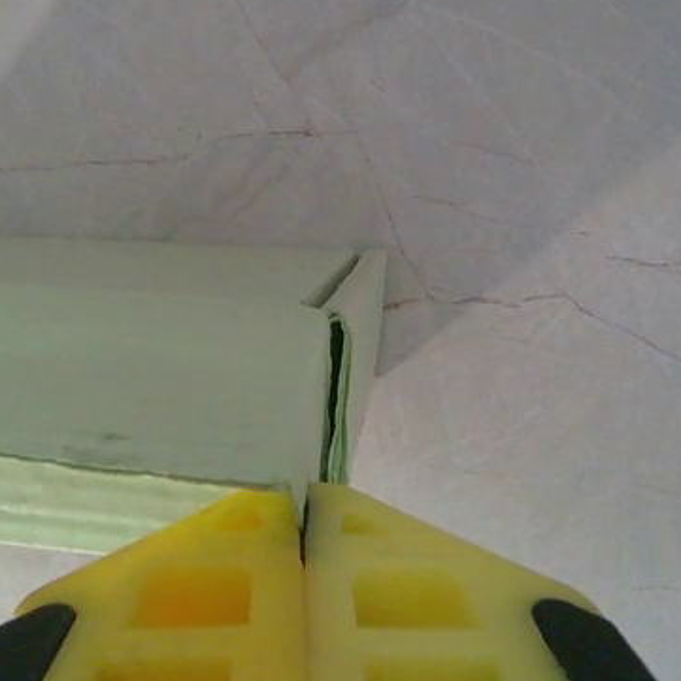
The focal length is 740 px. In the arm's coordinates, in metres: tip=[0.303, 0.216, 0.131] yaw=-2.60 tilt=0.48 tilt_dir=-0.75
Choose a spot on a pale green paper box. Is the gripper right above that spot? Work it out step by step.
Pale green paper box: at (16, 357)
Spot straight below the gripper: (355, 377)
Error right in the image ≈ -0.045 m
Error up in the image ≈ 0.019 m
Image right, in the arm's axes = (cos(yaw), sin(yaw)) = (cos(-2.60), sin(-2.60)) = (-0.857, -0.516)
Image up, in the arm's axes = (-sin(yaw), cos(yaw)) = (0.516, -0.857)
Move = error right * image right + error up * image up = -0.045 * (-0.857, -0.516) + 0.019 * (0.516, -0.857) = (0.048, 0.007) m
Target = tip + move = (0.303, 0.216) + (0.048, 0.007) = (0.351, 0.223) m
Distance to move = sqrt(0.048^2 + 0.007^2) = 0.049 m
Lined up (within 0.02 m)? 0.049 >= 0.02, so no
